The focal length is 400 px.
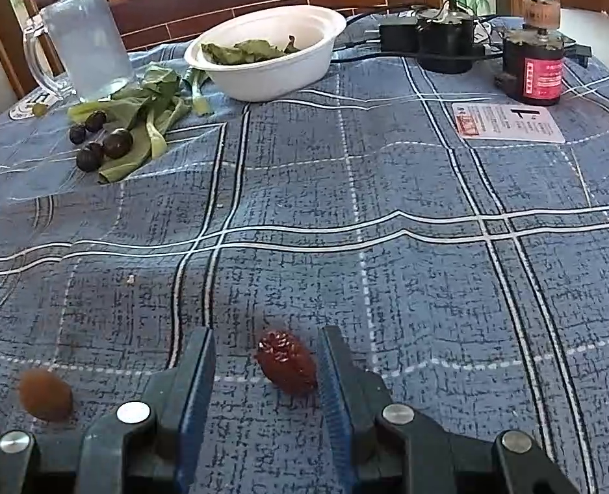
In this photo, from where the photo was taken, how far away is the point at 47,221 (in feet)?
0.835

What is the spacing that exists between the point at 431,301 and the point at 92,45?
1.418 ft

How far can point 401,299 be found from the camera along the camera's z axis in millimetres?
171

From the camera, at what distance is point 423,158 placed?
24.3 centimetres

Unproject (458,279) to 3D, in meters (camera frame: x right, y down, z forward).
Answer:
(0.071, 0.015, 0.174)

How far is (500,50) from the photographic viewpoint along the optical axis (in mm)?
332

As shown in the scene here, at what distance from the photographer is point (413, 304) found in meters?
0.168

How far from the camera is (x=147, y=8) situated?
0.908 meters

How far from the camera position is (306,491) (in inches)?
4.69

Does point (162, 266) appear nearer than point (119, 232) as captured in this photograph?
Yes

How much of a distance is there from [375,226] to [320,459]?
12.0 cm

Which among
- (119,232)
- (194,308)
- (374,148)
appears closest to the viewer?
(194,308)

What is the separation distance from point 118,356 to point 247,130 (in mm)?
184

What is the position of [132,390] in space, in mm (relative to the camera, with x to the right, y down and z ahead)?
(-73, 63, 154)

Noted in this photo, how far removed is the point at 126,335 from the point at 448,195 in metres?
0.186

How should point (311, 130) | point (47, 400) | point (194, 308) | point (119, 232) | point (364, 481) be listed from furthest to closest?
1. point (311, 130)
2. point (119, 232)
3. point (194, 308)
4. point (47, 400)
5. point (364, 481)

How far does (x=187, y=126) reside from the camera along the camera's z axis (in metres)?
0.326

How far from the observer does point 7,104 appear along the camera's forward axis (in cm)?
128.6

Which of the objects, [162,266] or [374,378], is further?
[162,266]

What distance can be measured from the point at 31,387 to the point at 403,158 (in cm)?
24.1

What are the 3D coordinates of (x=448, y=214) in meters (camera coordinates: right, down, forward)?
(0.078, -0.017, 0.205)

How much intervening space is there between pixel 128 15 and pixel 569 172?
114.7 centimetres

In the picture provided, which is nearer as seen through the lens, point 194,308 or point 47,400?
point 47,400
